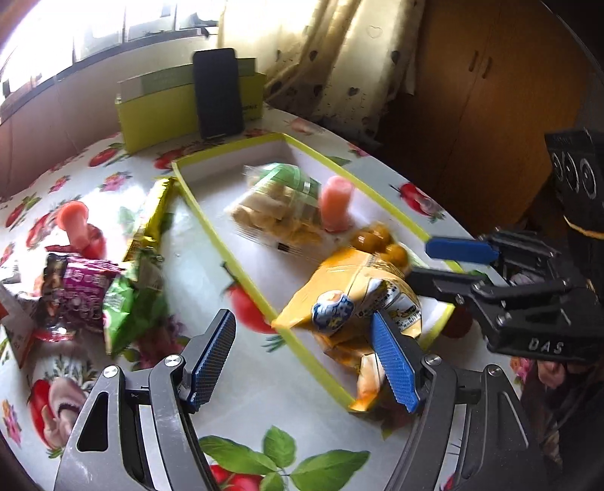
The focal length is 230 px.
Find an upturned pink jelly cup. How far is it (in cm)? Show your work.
Position in the image: (334, 204)
Endpoints: (332, 233), (338, 175)
Size in the image = sqrt((338 - 332)^2 + (233 - 175)^2) = 58 px
Physical size: about 5.4 cm
Depth = focal length * physical size / size in the image = 230 * 5.4 / 58 = 21.4 cm
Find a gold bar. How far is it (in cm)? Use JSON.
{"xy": [155, 215], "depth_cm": 18.0}
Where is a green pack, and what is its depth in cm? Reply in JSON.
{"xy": [128, 302], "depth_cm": 10.9}
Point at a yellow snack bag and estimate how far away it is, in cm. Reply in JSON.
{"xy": [351, 298], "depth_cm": 11.0}
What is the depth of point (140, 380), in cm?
6.2
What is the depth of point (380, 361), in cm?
9.8
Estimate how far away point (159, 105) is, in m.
0.26
